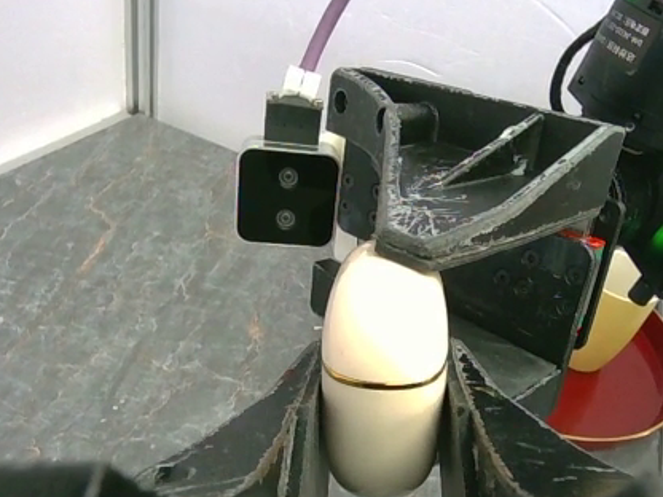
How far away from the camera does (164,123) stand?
0.840 m

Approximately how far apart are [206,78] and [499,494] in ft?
2.724

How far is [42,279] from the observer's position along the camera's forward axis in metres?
0.568

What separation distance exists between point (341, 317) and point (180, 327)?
45.7cm

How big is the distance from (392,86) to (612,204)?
7.9cm

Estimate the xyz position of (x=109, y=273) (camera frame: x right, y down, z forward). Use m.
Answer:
(-0.200, 0.023, 0.588)

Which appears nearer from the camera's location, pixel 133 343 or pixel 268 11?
pixel 133 343

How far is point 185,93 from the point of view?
33.89 inches

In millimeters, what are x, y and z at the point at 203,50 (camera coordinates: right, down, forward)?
(-160, -250, 819)

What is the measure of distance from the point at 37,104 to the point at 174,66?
181 millimetres

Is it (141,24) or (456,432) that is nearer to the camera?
(456,432)

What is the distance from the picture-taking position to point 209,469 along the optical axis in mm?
77

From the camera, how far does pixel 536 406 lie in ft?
0.584

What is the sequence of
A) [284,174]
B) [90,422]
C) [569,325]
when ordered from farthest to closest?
[90,422] → [284,174] → [569,325]

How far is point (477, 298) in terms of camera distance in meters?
0.199

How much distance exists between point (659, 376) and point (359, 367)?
0.587 m

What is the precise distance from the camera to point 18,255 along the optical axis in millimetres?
587

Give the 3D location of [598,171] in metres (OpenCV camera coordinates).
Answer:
(0.069, -0.020, 0.155)

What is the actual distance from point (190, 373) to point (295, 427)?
0.433 metres

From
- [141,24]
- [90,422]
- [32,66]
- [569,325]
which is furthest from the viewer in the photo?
[141,24]

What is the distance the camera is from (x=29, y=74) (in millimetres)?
717

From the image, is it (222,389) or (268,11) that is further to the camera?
(268,11)

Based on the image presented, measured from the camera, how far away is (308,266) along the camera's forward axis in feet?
2.118
